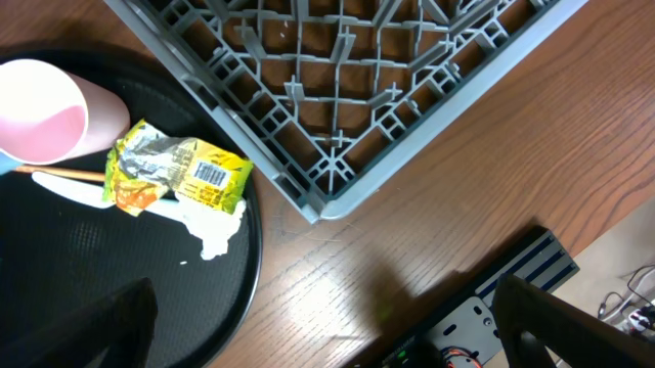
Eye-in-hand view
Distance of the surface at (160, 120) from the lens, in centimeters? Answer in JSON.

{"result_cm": 32.6}

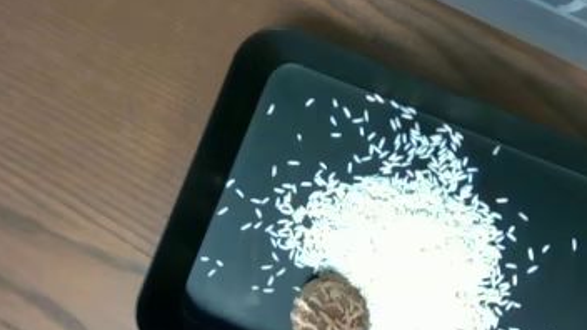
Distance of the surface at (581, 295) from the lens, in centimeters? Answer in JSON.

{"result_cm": 29.0}

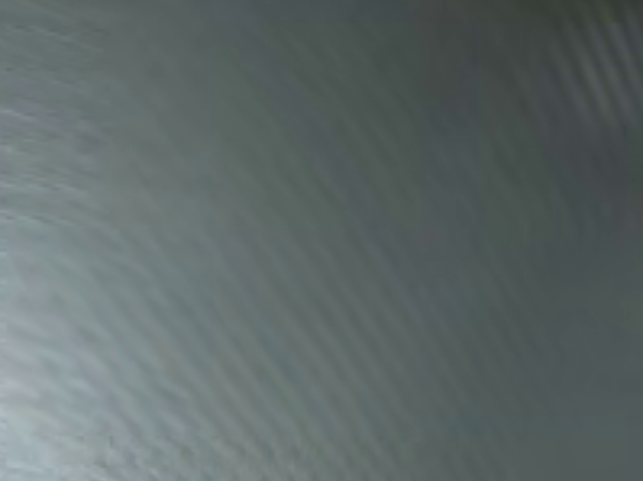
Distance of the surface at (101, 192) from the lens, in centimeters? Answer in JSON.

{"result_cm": 19.5}

